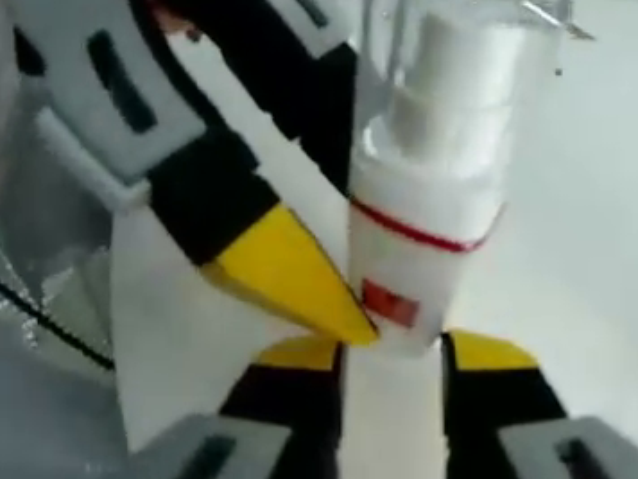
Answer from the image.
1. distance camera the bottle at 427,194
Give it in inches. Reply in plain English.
The camera sees the bottle at 427,194 at a depth of 2.5 inches.
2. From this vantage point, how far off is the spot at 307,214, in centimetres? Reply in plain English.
The camera is separated from the spot at 307,214 by 17.5 centimetres.
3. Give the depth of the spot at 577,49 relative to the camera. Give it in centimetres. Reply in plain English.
The estimated depth of the spot at 577,49 from the camera is 28.0 centimetres.
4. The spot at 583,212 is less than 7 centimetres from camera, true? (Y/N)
N
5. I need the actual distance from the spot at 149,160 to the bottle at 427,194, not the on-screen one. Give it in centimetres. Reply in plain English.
Between the spot at 149,160 and the bottle at 427,194, the distance is 5.4 centimetres.
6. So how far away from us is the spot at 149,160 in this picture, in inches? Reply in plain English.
The z-distance from the camera to the spot at 149,160 is 2.7 inches.
